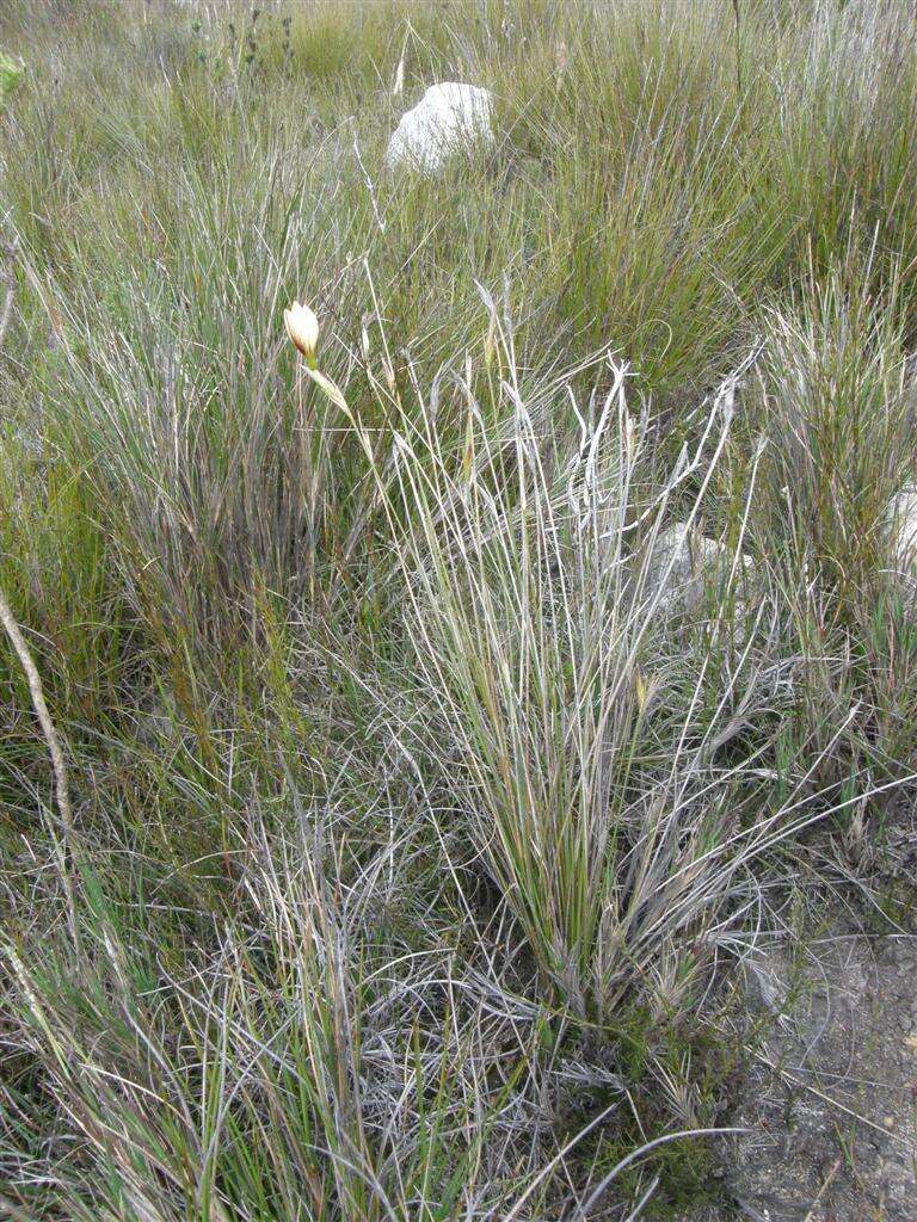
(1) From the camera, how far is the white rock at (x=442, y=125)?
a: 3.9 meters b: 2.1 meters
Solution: a
